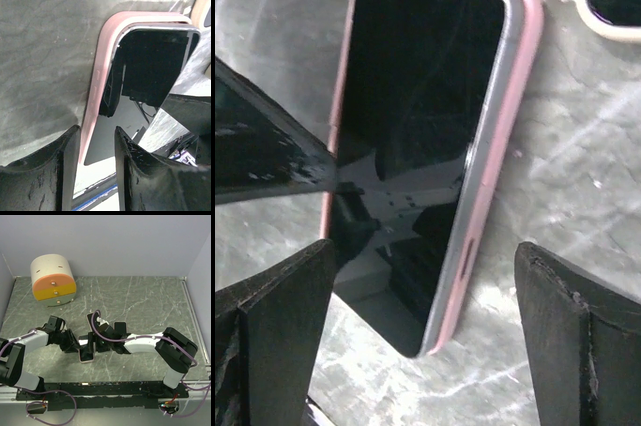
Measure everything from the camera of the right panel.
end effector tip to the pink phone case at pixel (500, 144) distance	5 cm
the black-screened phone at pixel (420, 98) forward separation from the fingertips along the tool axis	4 cm
